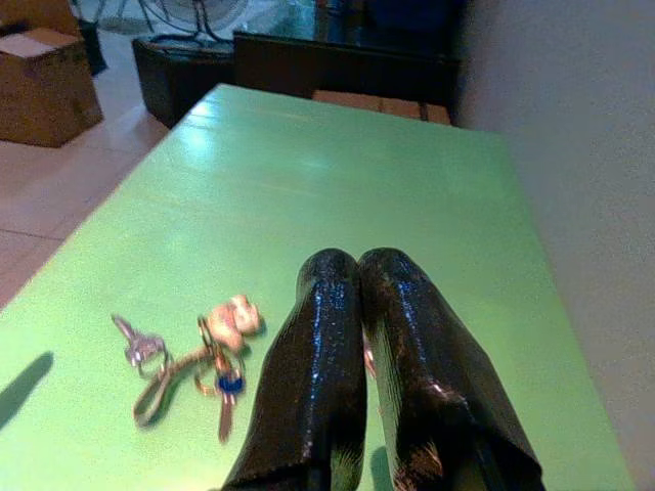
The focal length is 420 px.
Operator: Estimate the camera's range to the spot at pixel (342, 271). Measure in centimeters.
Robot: 8.7 cm.
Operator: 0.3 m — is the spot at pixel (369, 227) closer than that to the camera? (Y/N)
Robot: N.
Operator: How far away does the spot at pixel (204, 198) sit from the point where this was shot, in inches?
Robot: 16.8 in.
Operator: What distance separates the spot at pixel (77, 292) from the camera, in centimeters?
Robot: 32.4 cm.
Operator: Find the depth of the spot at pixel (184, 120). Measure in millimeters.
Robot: 547 mm.
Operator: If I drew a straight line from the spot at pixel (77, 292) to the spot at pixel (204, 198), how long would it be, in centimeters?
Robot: 15.0 cm.
